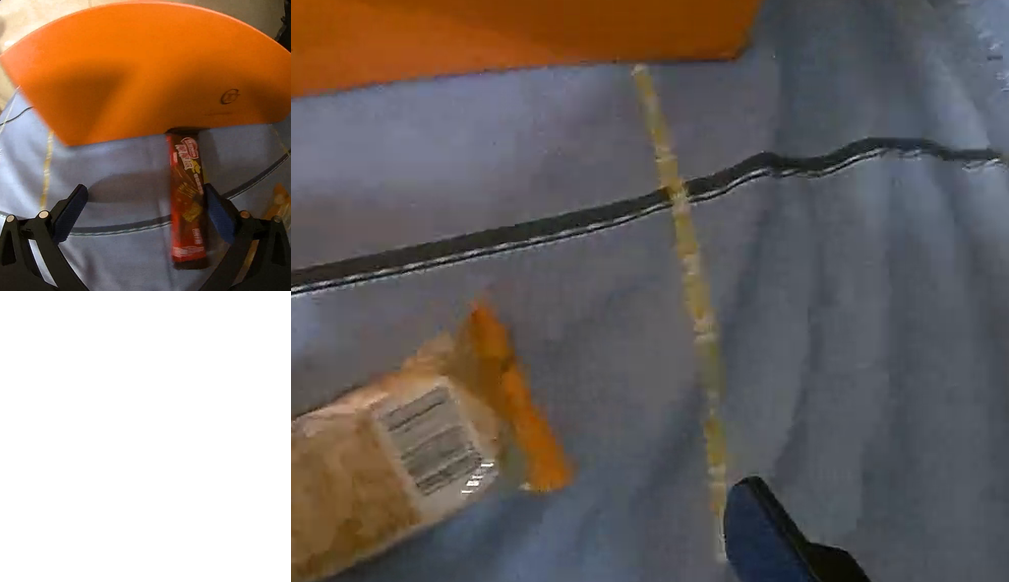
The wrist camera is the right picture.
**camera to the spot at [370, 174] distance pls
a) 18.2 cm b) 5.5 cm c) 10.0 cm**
a) 18.2 cm

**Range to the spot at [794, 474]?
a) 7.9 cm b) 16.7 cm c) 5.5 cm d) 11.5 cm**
b) 16.7 cm

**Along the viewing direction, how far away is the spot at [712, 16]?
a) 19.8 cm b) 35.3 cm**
a) 19.8 cm

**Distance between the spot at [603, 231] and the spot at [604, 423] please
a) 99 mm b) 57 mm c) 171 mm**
b) 57 mm

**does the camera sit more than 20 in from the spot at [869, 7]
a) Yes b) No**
b) No

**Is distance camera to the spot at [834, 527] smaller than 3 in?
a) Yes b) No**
b) No

